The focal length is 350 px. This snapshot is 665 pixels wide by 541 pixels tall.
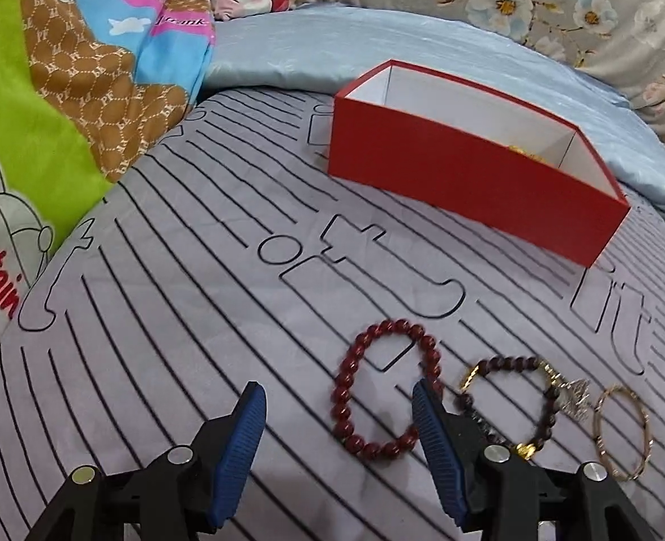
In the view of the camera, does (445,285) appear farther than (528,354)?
Yes

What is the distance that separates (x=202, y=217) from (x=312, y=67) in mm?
267

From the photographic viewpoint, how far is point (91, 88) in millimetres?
265

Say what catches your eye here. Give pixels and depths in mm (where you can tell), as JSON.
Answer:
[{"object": "charm", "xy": [513, 404], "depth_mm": 149}, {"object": "red box", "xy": [473, 189], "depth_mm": 227}, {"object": "red bead bracelet", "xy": [385, 387]}, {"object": "thin gold bangle", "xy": [620, 433]}]

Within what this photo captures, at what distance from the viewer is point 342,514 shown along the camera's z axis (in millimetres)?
111

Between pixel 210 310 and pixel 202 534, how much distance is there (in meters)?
0.108

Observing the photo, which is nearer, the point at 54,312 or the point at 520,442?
the point at 520,442

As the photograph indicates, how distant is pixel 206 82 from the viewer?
37.5 cm

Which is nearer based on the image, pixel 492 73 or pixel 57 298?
pixel 57 298

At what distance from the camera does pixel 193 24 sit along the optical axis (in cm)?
41.8

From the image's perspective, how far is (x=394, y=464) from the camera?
0.418 ft

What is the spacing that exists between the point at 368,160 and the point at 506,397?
0.181 meters

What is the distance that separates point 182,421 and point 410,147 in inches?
8.33

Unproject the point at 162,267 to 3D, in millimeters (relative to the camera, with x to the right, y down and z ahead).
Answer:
(-98, -3, 185)

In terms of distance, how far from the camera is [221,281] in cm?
18.3

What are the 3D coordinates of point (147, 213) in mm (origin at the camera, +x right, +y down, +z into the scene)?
(-127, -41, 215)

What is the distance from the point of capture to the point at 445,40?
71.4 cm

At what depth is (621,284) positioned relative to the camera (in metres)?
0.219
